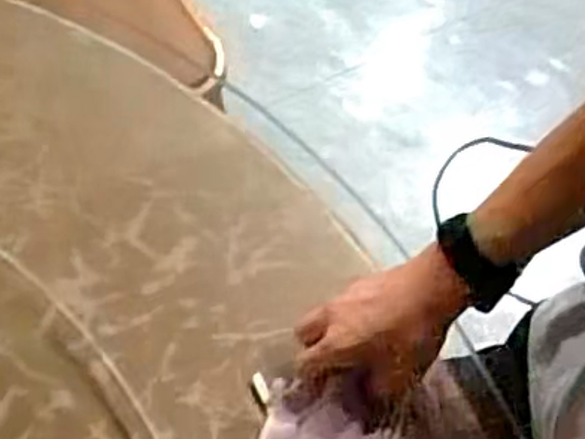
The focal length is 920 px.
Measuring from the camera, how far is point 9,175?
805 millimetres

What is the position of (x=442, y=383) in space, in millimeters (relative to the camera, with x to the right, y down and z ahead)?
(118, 129, 719)

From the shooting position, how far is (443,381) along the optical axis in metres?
0.72

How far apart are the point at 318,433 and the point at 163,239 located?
22.0 centimetres

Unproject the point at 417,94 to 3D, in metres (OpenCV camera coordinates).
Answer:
(0.252, -0.252, 1.873)

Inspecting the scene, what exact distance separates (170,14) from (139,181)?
0.85 meters

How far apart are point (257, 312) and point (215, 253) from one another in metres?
0.07

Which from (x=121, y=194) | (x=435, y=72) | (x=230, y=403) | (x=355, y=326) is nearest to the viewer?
(x=355, y=326)

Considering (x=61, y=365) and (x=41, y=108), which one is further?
(x=41, y=108)

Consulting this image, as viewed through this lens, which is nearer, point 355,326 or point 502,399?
point 355,326

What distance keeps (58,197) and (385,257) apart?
285 mm

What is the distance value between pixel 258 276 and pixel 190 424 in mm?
138

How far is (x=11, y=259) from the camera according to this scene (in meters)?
0.76

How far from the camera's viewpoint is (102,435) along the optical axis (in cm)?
70.1

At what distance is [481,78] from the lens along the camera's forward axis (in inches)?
73.78

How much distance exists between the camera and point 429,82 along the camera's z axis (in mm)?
1876

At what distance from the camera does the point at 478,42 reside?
1869mm

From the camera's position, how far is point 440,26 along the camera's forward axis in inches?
73.53

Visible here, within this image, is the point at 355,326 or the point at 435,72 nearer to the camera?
the point at 355,326

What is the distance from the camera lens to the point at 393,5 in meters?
2.10

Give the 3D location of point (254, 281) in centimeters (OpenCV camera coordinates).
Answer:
(-3.2, 5.2, 76.4)

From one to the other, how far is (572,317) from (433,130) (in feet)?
3.96

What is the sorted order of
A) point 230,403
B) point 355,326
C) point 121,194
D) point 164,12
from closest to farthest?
point 355,326 → point 230,403 → point 121,194 → point 164,12
